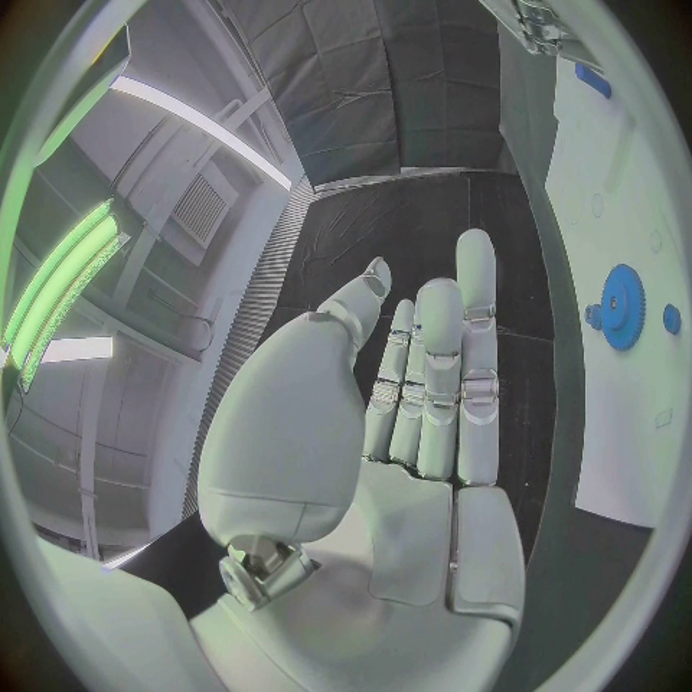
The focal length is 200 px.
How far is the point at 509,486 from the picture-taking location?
45.2 cm

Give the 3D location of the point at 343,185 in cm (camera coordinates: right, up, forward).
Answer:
(-3.7, 87.8, 114.4)

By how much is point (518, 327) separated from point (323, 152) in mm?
1243

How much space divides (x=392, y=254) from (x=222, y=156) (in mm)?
1794

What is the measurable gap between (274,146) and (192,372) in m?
2.16

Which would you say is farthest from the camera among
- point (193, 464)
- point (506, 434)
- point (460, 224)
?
point (193, 464)

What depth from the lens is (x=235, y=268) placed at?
1.34 m

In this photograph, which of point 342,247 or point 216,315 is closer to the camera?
point 342,247

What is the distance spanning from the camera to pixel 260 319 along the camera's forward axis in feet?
3.48

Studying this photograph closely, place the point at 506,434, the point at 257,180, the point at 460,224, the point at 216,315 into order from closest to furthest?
1. the point at 506,434
2. the point at 460,224
3. the point at 216,315
4. the point at 257,180

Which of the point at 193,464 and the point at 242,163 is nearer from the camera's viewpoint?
the point at 193,464

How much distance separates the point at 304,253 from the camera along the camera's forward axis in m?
1.07

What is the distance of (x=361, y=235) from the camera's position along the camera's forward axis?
3.075 feet

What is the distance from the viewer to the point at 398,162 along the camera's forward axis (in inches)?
36.32

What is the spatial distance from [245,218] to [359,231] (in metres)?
1.30

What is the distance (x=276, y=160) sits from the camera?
182.6 cm

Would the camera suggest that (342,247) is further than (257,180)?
No

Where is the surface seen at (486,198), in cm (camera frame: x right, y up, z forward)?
(69.3, 60.9, 73.5)

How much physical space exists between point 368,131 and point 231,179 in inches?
56.36

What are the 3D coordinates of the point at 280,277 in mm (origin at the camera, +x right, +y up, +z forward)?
(-411, 339, 1097)

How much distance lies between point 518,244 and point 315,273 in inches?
39.11

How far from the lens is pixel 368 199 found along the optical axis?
3.299 feet

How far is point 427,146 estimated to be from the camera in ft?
2.67
